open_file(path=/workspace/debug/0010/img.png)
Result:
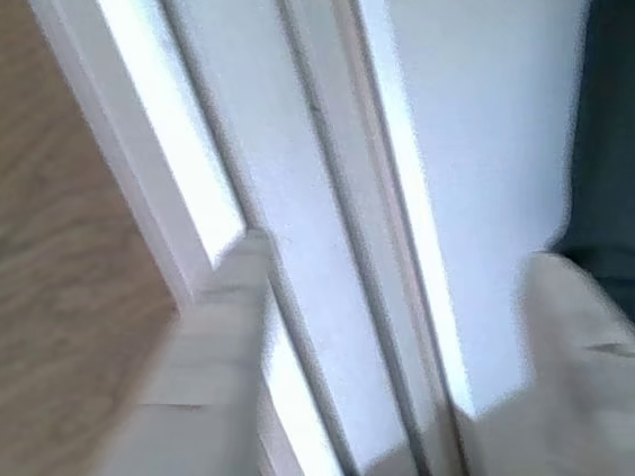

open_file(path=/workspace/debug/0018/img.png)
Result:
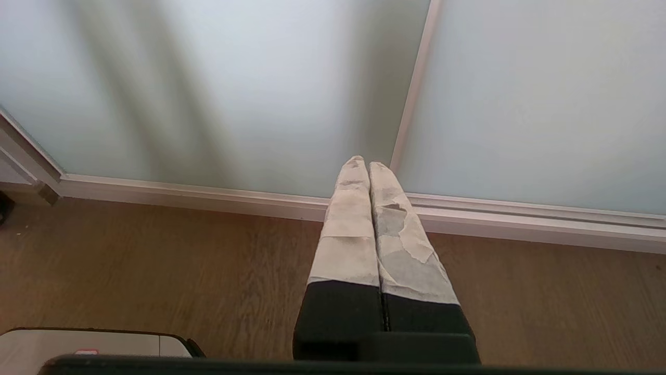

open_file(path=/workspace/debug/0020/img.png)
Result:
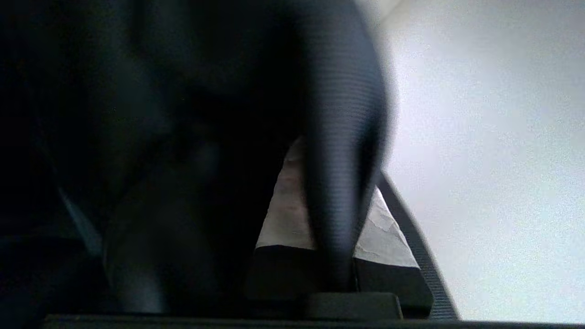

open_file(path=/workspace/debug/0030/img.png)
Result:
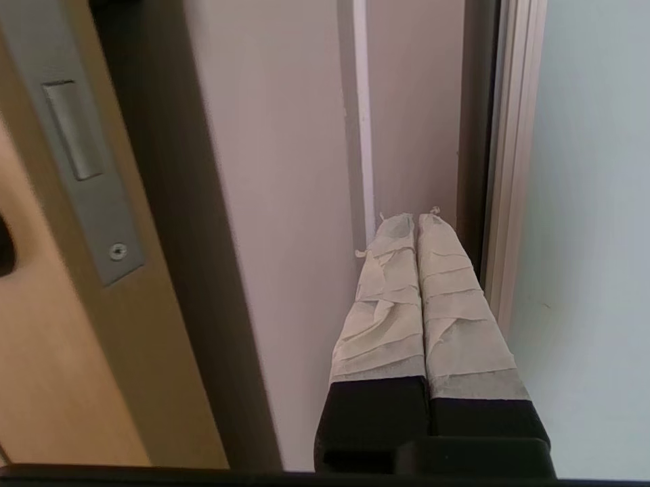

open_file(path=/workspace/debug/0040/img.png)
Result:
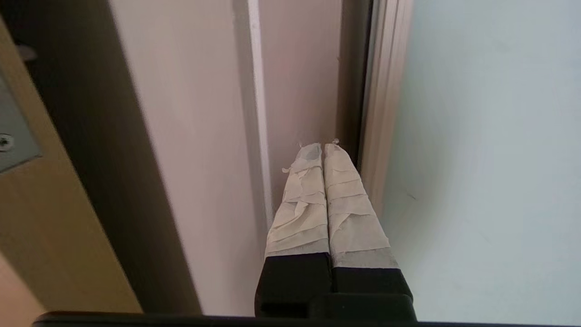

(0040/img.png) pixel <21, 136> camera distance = 150 millimeters.
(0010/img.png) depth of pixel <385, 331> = 325 millimeters.
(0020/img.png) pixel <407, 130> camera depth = 349 millimeters.
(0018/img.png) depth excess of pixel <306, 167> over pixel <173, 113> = 95 millimeters.
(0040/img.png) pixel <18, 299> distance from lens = 168 millimeters.
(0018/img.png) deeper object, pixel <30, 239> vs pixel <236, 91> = Pixel <30, 239>.
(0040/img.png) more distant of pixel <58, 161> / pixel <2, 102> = Pixel <58, 161>.
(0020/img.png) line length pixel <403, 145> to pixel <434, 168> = 45 millimeters.
